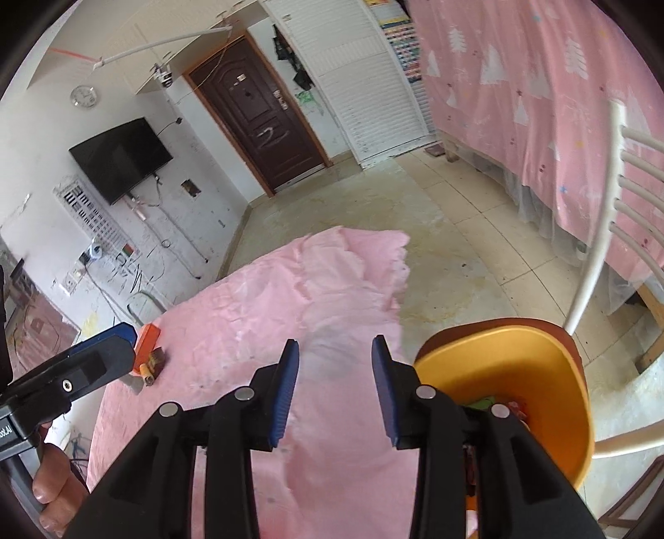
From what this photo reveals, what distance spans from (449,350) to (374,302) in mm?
121

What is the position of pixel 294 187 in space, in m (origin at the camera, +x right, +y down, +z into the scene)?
(-0.474, -1.151, 2.895)

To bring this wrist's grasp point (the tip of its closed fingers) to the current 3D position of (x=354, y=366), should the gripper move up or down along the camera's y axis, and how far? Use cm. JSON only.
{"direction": "down", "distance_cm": 2.3}

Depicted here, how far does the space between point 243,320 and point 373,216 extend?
158.1 cm

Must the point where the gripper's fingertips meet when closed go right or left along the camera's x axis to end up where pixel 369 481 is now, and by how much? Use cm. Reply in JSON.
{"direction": "right", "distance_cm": 2.0}

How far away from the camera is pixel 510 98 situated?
2.353 ft

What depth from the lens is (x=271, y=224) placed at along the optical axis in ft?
7.978

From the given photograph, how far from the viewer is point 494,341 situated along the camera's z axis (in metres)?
0.248

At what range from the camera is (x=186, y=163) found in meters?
2.057

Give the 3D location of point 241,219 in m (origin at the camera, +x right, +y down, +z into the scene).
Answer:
(-1.070, -0.733, 2.779)

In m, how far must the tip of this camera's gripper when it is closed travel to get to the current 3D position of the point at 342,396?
0.051

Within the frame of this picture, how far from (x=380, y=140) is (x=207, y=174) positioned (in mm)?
1866

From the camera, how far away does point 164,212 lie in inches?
64.63

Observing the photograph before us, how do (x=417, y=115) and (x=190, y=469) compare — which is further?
(x=417, y=115)

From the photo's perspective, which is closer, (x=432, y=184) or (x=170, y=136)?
(x=432, y=184)

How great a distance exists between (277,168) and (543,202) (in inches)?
110.94

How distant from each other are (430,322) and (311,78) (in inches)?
85.23

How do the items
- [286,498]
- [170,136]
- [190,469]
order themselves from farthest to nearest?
[170,136] → [286,498] → [190,469]

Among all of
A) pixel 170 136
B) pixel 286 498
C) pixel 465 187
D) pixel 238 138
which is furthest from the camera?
pixel 238 138

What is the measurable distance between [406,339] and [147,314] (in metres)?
1.450

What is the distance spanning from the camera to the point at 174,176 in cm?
184.3

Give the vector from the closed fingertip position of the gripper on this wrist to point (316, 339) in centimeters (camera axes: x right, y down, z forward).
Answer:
(-1.5, 0.8, 6.9)

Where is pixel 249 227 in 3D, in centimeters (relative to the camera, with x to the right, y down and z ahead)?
(-93.7, -61.6, 268.5)

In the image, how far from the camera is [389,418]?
0.071 metres

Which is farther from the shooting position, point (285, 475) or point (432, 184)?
point (432, 184)

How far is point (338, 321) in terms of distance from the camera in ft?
0.673

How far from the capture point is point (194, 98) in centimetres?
202.8
